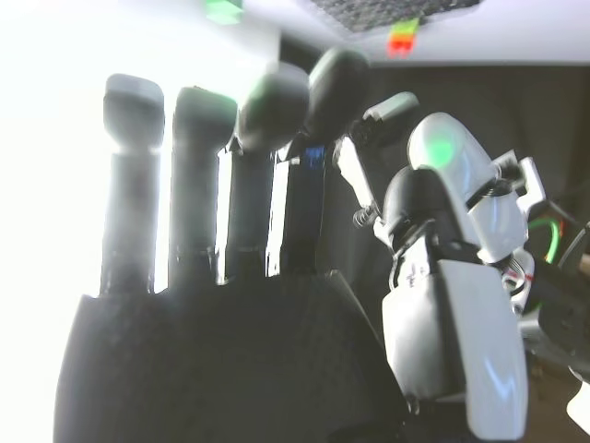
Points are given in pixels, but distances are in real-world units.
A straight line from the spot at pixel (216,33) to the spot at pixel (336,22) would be 21.8 cm long.
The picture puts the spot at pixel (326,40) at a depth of 48.3 cm.
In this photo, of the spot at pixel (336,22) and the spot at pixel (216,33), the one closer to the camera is the spot at pixel (336,22).
